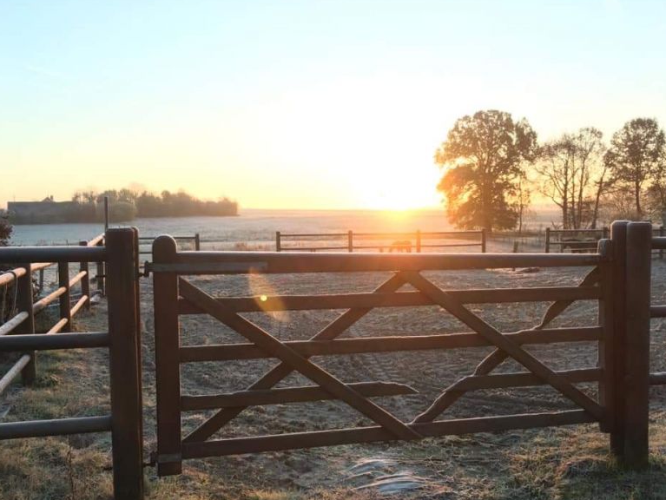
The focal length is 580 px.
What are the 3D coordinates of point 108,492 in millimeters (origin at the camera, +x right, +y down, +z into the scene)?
(-1261, 1366, 3267)

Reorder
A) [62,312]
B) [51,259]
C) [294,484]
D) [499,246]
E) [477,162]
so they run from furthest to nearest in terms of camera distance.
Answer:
[477,162] > [499,246] > [62,312] > [294,484] > [51,259]

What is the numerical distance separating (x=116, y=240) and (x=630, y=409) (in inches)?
127

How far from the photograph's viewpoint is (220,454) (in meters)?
3.24

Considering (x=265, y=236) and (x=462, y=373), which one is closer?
(x=462, y=373)

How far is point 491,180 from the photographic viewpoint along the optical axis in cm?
4425

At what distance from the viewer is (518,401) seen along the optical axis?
539 cm

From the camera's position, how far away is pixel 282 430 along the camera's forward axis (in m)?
4.73

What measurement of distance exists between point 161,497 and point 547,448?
2.59 meters

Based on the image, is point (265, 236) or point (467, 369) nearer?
point (467, 369)

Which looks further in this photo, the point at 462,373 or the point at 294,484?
the point at 462,373

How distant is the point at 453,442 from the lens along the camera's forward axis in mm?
4365

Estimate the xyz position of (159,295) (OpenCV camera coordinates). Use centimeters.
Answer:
(-92, 24, 307)

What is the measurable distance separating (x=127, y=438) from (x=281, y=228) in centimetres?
7129

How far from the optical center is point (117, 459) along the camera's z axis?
3.09 meters

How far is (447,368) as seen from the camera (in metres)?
6.52

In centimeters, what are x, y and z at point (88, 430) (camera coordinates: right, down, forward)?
(-128, 94, 304)

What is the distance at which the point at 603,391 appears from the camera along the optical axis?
3.74m

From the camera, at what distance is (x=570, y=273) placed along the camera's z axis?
17.9 metres

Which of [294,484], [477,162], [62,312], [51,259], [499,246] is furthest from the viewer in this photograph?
[477,162]

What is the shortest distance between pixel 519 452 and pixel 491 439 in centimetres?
37

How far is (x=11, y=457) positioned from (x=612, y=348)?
387 cm

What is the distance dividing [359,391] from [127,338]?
1.33 metres
